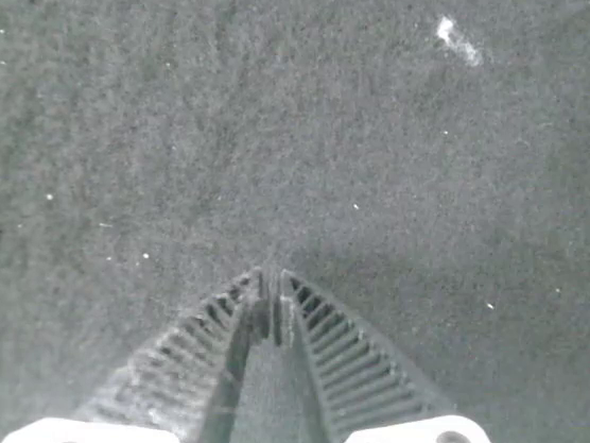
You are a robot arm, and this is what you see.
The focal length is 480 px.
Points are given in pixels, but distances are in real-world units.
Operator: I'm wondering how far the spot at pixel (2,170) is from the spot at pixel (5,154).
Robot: 0.5 centimeters
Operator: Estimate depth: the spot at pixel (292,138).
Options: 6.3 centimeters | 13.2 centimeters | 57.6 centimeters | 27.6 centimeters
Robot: 13.2 centimeters
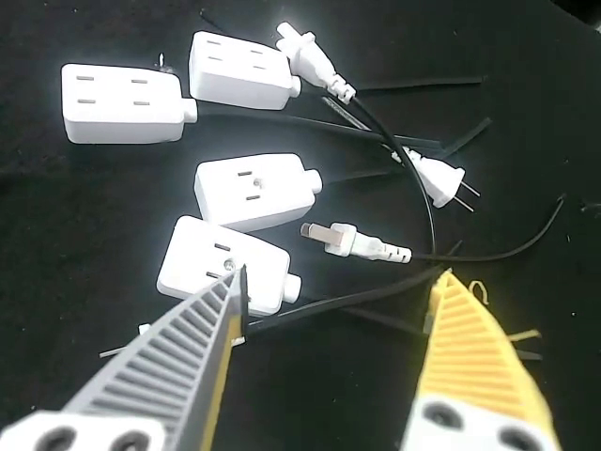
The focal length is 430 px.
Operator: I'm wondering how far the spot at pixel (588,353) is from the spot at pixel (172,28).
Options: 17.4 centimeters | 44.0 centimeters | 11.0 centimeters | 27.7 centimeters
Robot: 27.7 centimeters
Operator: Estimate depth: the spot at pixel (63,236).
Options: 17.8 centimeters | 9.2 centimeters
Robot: 17.8 centimeters
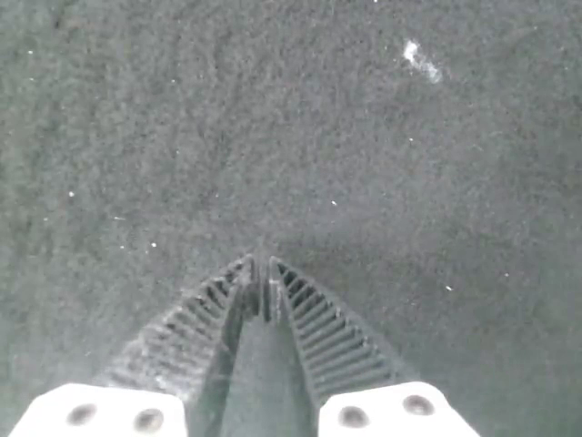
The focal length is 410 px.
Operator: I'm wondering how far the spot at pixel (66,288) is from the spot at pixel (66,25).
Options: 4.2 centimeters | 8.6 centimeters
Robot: 8.6 centimeters
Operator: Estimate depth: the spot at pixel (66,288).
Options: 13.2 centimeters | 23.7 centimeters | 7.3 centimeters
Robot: 13.2 centimeters
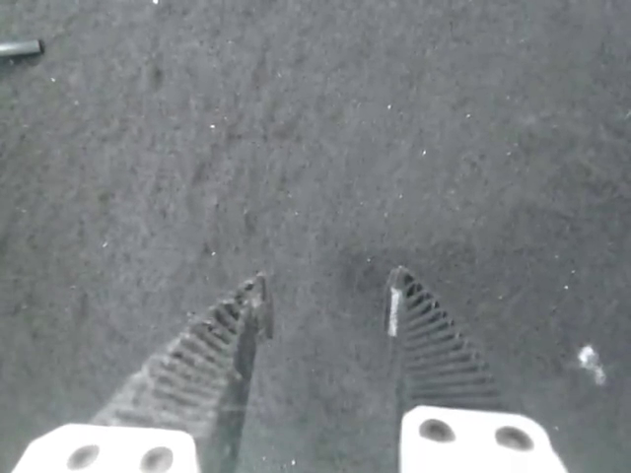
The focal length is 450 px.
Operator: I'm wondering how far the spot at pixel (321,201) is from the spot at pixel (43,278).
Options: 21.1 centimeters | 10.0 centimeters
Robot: 10.0 centimeters
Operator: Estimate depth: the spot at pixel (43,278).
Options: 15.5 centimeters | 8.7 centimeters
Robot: 15.5 centimeters
